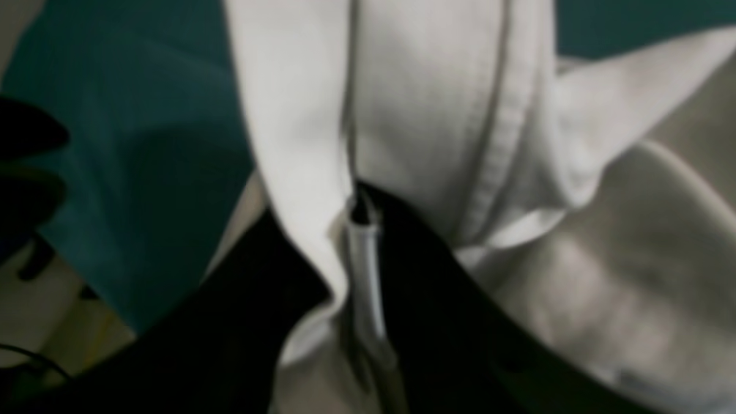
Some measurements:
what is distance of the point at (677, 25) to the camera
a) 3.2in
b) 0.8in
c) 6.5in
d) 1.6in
c
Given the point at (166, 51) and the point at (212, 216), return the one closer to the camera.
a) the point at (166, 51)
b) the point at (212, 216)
b
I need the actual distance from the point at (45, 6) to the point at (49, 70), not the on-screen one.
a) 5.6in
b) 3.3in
b
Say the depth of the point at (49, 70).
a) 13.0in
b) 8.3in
a
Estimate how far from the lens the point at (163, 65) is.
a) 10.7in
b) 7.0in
a
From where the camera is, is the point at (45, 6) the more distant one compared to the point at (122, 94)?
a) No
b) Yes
b
